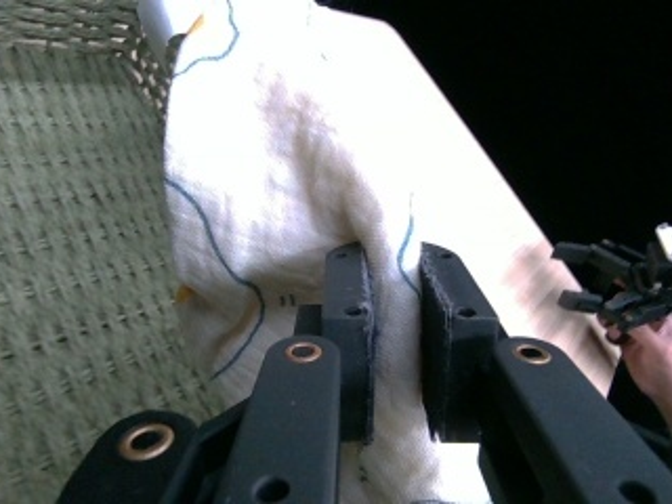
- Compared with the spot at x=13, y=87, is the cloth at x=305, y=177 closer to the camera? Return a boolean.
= True
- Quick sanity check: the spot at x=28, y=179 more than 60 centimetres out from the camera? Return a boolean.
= False
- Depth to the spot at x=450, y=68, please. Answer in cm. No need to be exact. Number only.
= 141
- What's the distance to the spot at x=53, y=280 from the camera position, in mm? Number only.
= 230
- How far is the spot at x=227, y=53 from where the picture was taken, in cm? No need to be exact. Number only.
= 10
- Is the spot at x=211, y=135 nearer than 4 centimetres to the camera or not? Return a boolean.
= False
